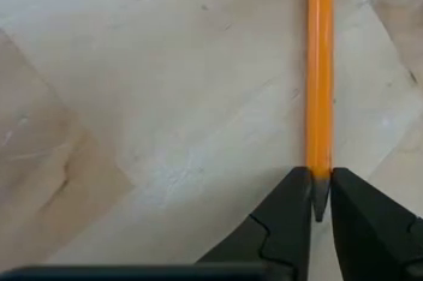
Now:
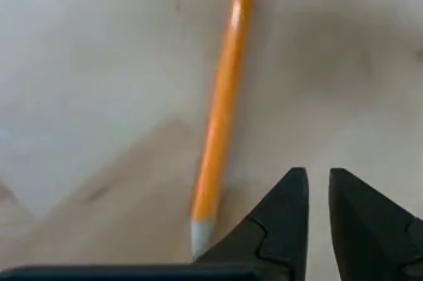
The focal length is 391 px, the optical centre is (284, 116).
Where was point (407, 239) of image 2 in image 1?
on the gripper
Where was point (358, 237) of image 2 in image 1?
on the gripper
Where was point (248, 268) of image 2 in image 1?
on the gripper
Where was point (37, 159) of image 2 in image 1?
out of view
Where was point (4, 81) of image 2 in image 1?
out of view
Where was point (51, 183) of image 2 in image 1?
out of view
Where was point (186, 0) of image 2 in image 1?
out of view
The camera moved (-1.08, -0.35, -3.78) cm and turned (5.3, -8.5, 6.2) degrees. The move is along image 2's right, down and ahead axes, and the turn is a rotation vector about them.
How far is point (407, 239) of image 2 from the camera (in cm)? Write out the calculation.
Match in image 1: it moves with the camera, so can't triangulate
Depth: about 6.6 cm
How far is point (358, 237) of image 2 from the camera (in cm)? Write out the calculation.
Match in image 1: it moves with the camera, so can't triangulate
Depth: about 7.7 cm
